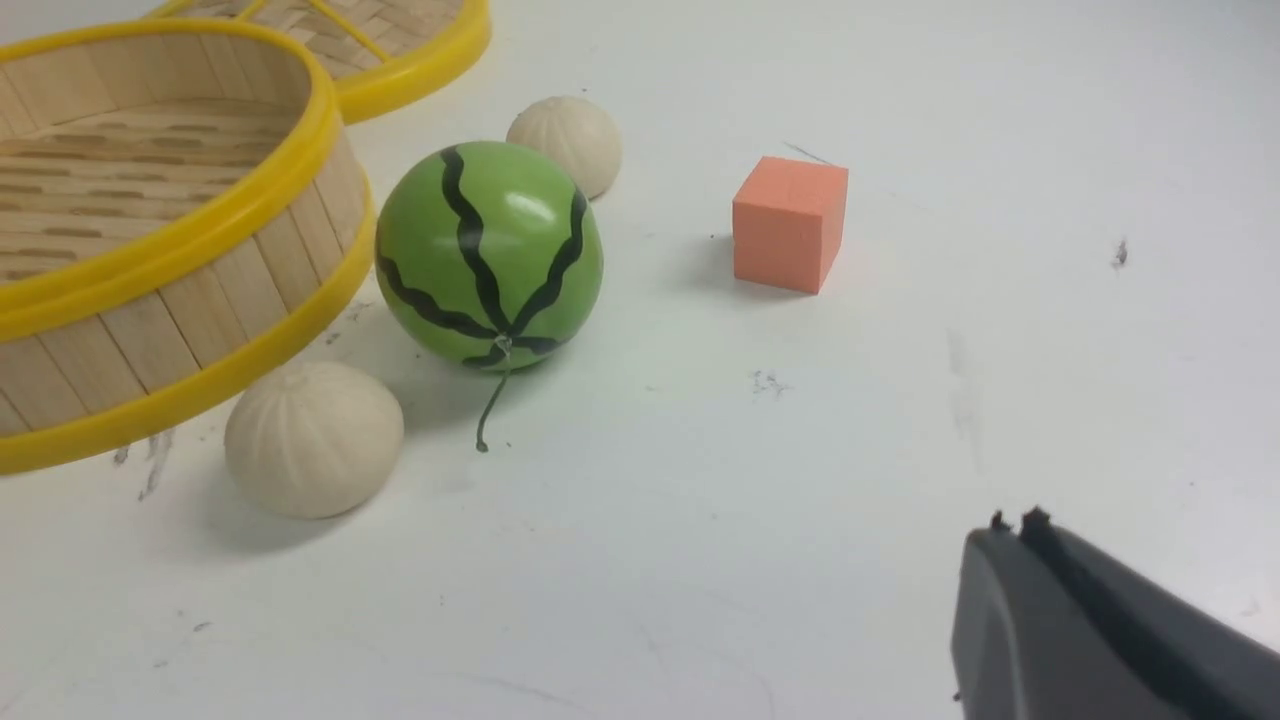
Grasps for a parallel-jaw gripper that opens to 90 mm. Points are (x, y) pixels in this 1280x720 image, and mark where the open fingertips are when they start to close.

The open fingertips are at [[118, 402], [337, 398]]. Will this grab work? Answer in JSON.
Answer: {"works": false, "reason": "slips"}

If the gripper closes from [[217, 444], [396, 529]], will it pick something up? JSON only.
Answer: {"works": true}

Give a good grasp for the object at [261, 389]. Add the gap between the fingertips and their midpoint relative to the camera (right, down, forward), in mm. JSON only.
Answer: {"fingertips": [[206, 462], [450, 456]], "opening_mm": 78, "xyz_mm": [-103, 26, 283]}

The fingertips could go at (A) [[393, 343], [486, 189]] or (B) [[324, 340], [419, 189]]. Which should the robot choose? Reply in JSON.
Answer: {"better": "A", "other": "slips"}

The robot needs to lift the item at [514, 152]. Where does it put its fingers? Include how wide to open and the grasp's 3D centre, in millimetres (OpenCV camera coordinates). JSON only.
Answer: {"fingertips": [[354, 265], [622, 226]], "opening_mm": 88, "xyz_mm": [-56, -43, 298]}

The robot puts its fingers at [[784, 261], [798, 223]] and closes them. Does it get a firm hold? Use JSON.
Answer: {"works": false, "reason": "too_narrow"}

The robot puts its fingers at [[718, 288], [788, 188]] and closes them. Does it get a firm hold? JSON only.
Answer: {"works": true}

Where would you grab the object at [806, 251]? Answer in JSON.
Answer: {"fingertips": [[722, 229], [865, 254]]}

